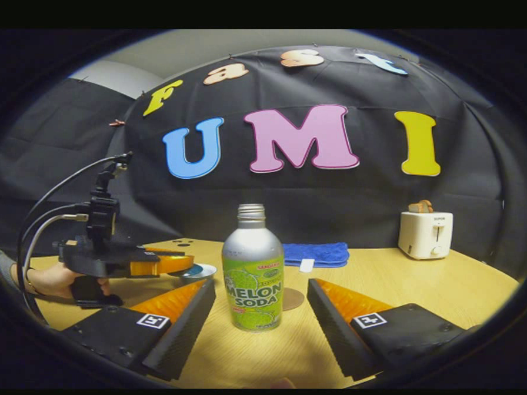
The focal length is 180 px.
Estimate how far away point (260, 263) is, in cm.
16.8
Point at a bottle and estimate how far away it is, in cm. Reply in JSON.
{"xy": [251, 251], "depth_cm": 16.8}
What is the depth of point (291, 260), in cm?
44.5
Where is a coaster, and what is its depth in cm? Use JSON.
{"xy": [293, 299], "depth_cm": 26.8}
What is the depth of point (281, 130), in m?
0.50
